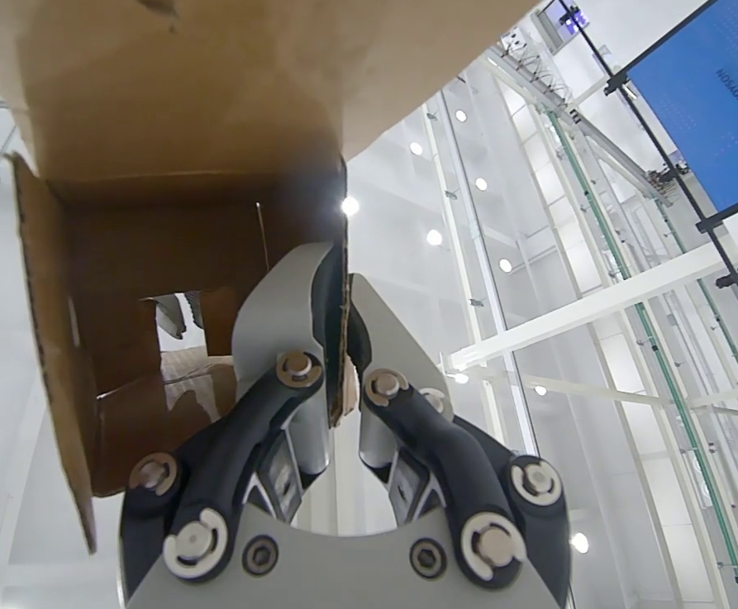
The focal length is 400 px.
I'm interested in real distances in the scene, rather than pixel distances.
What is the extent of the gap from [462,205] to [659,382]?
3441mm

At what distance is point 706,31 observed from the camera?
2548 mm

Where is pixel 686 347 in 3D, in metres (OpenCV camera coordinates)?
(4.348, 0.587, 5.563)

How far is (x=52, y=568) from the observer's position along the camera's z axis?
3.779 m

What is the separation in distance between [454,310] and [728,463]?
375.1 centimetres

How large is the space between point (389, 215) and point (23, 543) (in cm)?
559.6

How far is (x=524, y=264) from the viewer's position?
5.734m

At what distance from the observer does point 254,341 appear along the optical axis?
0.338 ft

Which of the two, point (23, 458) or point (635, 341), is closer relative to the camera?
point (23, 458)

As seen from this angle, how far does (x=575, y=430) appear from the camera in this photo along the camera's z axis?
505.7 centimetres

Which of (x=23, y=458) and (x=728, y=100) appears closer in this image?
(x=728, y=100)

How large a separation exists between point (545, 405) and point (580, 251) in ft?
6.947

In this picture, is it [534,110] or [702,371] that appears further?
[534,110]

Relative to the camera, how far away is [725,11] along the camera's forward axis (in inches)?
96.48

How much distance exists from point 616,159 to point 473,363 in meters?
5.044

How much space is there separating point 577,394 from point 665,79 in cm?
376.6

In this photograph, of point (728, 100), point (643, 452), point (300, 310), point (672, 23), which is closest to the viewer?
point (300, 310)

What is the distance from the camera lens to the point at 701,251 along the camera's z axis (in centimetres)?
256.5

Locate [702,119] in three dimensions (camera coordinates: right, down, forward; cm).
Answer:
(217.8, -120.3, 252.6)

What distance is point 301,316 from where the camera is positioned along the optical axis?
0.105m

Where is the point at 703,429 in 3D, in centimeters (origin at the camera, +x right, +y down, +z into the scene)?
(421.8, 157.2, 510.9)

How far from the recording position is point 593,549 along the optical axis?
4.644m

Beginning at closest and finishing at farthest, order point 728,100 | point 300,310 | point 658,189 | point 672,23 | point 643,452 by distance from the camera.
point 300,310 → point 728,100 → point 672,23 → point 643,452 → point 658,189
